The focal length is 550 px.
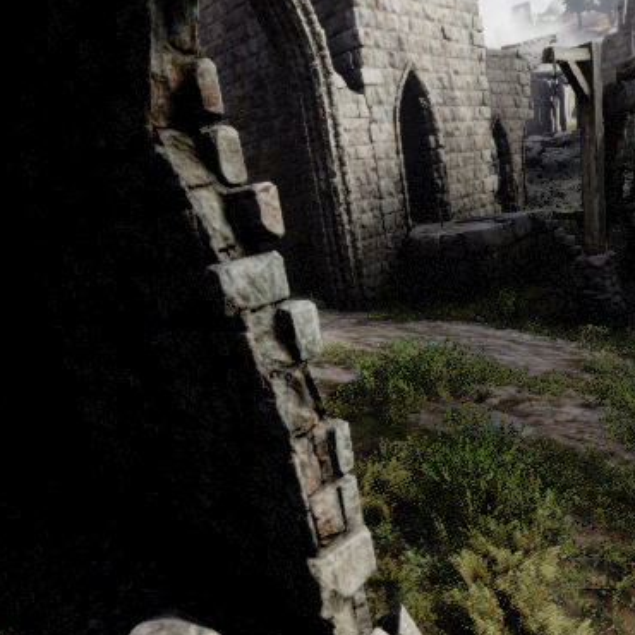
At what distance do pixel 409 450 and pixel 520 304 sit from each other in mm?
5717

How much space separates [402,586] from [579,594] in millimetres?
1374

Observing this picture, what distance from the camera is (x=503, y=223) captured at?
1308 cm

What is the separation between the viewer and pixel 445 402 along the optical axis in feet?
24.2

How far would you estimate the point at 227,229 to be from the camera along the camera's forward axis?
3.60 meters

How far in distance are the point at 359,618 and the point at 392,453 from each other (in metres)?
2.65

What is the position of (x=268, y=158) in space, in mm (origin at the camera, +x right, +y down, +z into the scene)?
(-1355, -4391, 15425)

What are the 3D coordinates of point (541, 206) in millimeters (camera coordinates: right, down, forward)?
(8471, -4167, 21104)

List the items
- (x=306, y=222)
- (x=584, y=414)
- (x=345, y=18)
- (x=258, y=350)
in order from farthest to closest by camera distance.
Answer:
(x=306, y=222) > (x=345, y=18) > (x=584, y=414) > (x=258, y=350)

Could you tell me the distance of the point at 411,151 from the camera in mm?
18720

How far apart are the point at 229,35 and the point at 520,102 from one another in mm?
11573

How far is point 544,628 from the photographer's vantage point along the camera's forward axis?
3.84m

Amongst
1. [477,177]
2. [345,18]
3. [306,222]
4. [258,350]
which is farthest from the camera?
[477,177]

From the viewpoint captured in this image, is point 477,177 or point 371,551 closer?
point 371,551

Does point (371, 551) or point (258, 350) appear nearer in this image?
point (258, 350)

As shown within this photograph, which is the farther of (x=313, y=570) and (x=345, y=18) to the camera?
(x=345, y=18)

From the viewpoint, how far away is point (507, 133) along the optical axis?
20.3m

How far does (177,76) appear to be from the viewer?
3638mm

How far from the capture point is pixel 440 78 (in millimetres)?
15053

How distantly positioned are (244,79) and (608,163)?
9482mm

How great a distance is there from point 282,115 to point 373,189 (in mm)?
3579

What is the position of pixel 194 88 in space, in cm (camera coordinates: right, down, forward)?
(-81, -150, 366)

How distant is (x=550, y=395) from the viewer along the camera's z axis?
7361 mm
